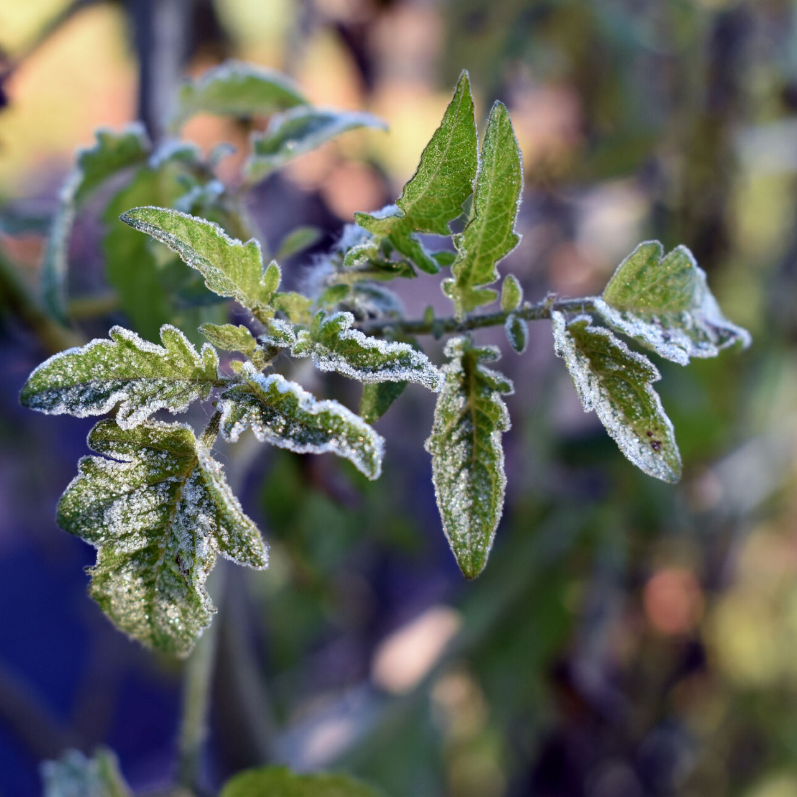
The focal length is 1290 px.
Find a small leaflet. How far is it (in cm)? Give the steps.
Location: (470, 452)
Opposite edges: (470, 340), (470, 576)
Apparent span = 576 - 340 = 236 px
Physical span ≈ 4.0 cm
Distance = focal length · physical span / apparent span = 1290 · 4.0 / 236 = 21.9 cm
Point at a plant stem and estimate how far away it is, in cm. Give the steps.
Location: (476, 319)
Opposite edges: (363, 331), (593, 302)
Apparent span = √((593 - 363)² + (331 - 302)²) = 232 px
Physical span ≈ 4.0 cm
Distance = focal length · physical span / apparent span = 1290 · 4.0 / 232 = 22.2 cm
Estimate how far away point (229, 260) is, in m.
0.216
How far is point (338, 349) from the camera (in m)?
0.213
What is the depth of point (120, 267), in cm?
27.3
